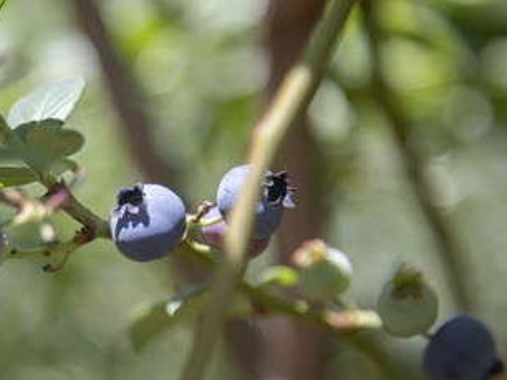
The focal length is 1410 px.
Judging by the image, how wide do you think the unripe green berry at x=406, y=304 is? About 0.011 m
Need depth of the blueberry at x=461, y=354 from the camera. About 0.252 m
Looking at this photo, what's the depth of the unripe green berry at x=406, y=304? About 0.244 m
